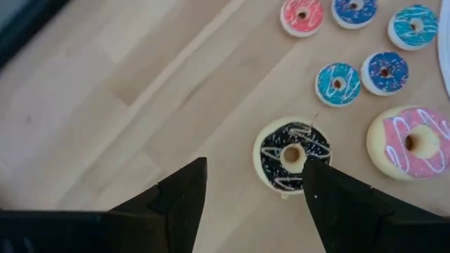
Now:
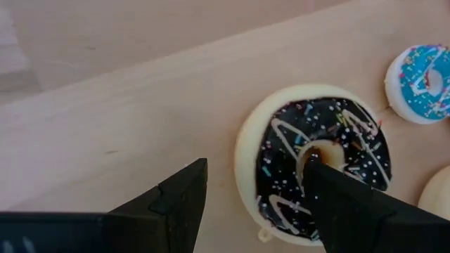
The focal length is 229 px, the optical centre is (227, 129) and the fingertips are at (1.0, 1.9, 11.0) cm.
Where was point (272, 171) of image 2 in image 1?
[270, 169]
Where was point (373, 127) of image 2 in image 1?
[308, 129]
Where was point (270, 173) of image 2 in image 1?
[270, 171]
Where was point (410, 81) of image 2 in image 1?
[324, 92]
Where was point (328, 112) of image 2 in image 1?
[283, 134]
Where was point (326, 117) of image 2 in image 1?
[283, 136]
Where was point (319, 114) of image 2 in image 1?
[279, 136]
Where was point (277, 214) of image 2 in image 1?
[280, 185]
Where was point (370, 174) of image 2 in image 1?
[316, 150]
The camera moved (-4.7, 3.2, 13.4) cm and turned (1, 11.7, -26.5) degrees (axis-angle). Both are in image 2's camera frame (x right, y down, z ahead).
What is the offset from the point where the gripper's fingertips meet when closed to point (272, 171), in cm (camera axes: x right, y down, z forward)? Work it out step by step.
In image 1: (270, 169)
Lens distortion: small
Without the rotation = (270, 169) rotated by (-1, -11.7, 26.5) degrees = (201, 177)
Disparity in x = 201 - 272 = -71 px
Pixels from centre = 201 - 227 = -26 px
Depth = (focal length × move right - pixels from centre × move ahead) / disparity = (229 × (-4.7) - (-26) × 13.4) / (-71) = (-1076.3 - (-348.4)) / (-71) = -727.9 / (-71) = 10.3 cm
Right of the camera = (x - centre x) × depth / focal length = (272 - 227) × 10.3 / 229 = 2.0 cm
Down from the camera = (y - centre y) × depth / focal length = (171 - 129) × 10.3 / 229 = 1.9 cm
From the fingertips = (right, down, depth) - fingertips = (2.0, 1.9, 10.3) - (1.0, 1.9, 11.0) = (1.0, 0.0, -0.7) cm
If I closed now, would that point be between the fingertips? yes
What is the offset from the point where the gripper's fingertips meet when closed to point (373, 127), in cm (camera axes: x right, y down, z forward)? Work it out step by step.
In image 1: (308, 129)
Lens distortion: small
Without the rotation = (308, 129) rotated by (-1, -11.7, 26.5) degrees = (251, 157)
Disparity in x = 251 - 373 = -122 px
Pixels from centre = 251 - 227 = 24 px
Depth = (focal length × move right - pixels from centre × move ahead) / disparity = (229 × (-4.7) - 24 × 13.4) / (-122) = (-1076.3 - 321.6) / (-122) = -1397.9 / (-122) = 11.5 cm
Right of the camera = (x - centre x) × depth / focal length = (373 - 227) × 11.5 / 229 = 7.3 cm
Down from the camera = (y - centre y) × depth / focal length = (127 - 129) × 11.5 / 229 = -0.1 cm
From the fingertips = (right, down, depth) - fingertips = (7.3, -0.1, 11.5) - (1.0, 1.9, 11.0) = (6.3, -2.0, 0.5) cm
If I closed now, would that point be between the fingertips? no
